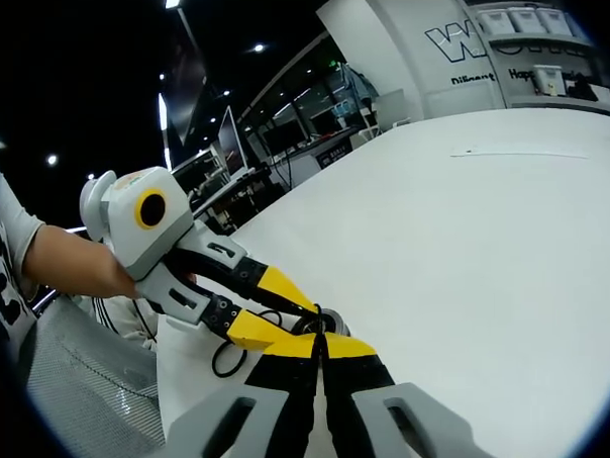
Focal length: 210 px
Q1. Give me the depth of pixel (336, 286). Round it. Write numbers in words.
A1. nineteen centimetres

Q2. At what distance from the camera does pixel (360, 248) appear? Round it. Write numbers in words.
A2. twenty-two centimetres

Q3. How far back from the lens is pixel (223, 227)? Round it. Write numbers in words.
A3. three hundred sixty centimetres

Q4. Does the gap between the lens and pixel (475, 119) exceed 27 centimetres?
A4. yes

Q5. How far away does pixel (308, 60) sit from the point where this was shot? Round it. Write numbers in words.
A5. two hundred ninety-three centimetres

Q6. How much farther from the camera is pixel (412, 94) than pixel (398, 209)? Round it. Write numbers in words.
A6. one hundred forty-four centimetres

